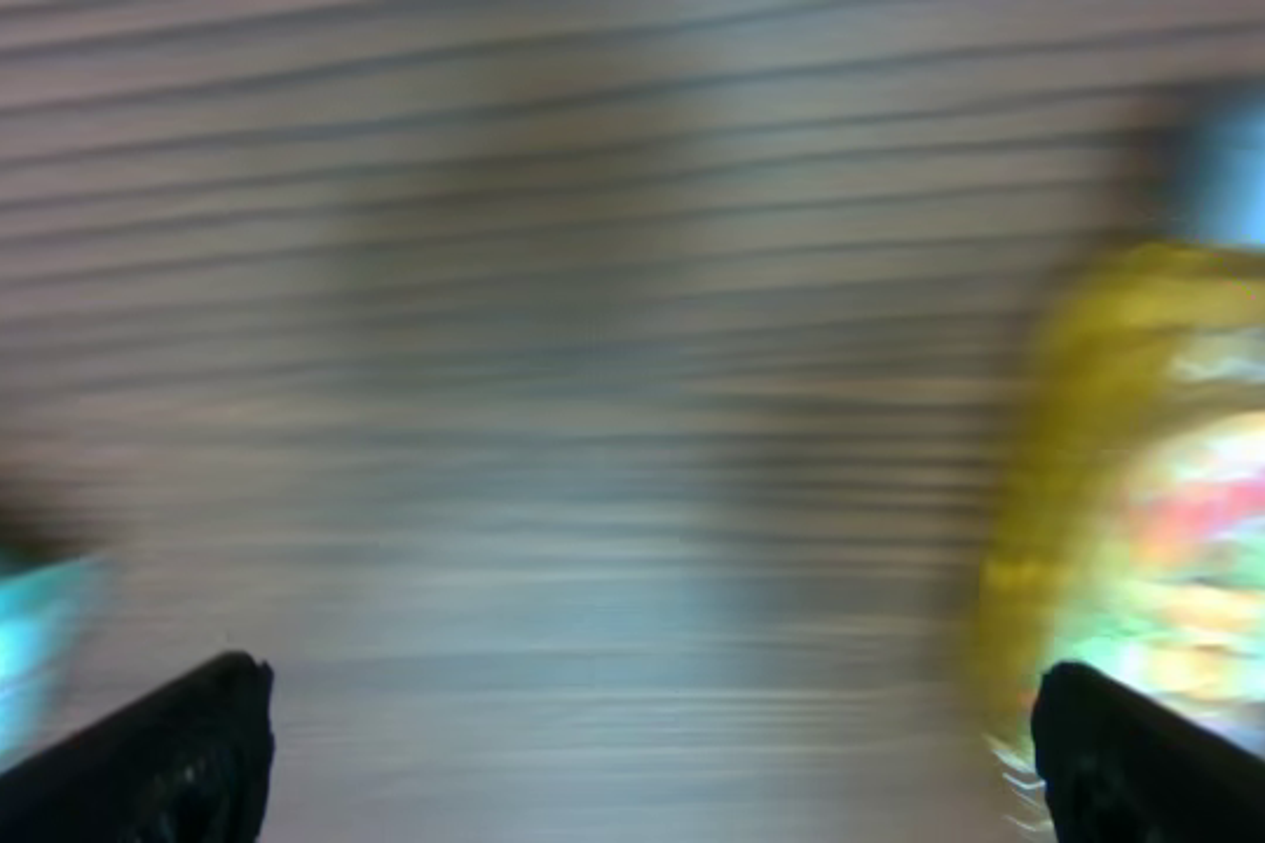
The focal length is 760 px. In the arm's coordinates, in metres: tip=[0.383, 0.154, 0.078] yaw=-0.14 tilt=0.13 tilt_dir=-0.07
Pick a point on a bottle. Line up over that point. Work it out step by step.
Bottle: pixel (1224, 455)
Going straight down, the gripper lands at: (624, 424)
Gap right in the image ≈ 0.129 m
Gap up in the image ≈ -0.003 m
Image right, in the arm's axes = (cos(yaw), sin(yaw)) = (cos(-0.14), sin(-0.14)) = (0.990, -0.140)
Image up, in the arm's axes = (-sin(yaw), cos(yaw)) = (0.140, 0.990)
Move = gap right × image right + gap up × image up = 0.129 × (0.990, -0.140) + (-0.003) × (0.140, 0.990) = (0.127, -0.021) m
New position = tip + move = (0.383, 0.154) + (0.127, -0.021) = (0.510, 0.133) m
Length of the move = √(0.127² + (-0.021)²) = 0.129 m
Lined up to begin with (within 0.02 m)? 0.129 ≥ 0.02, so no
